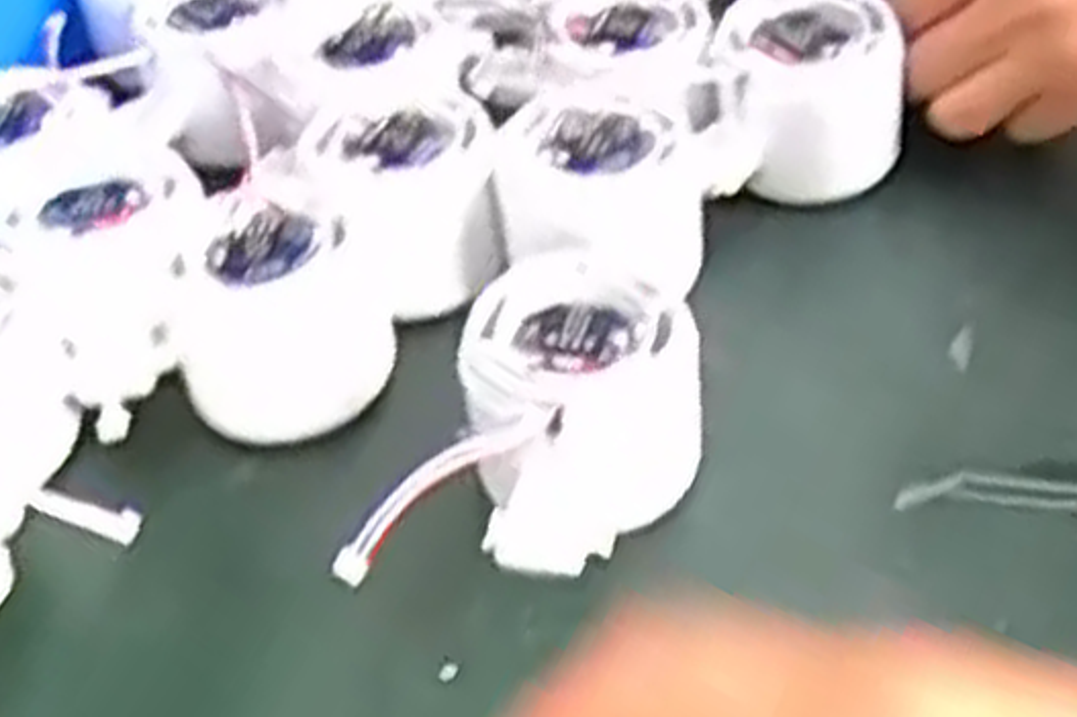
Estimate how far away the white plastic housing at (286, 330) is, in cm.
45.0
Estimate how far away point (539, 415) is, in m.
0.374
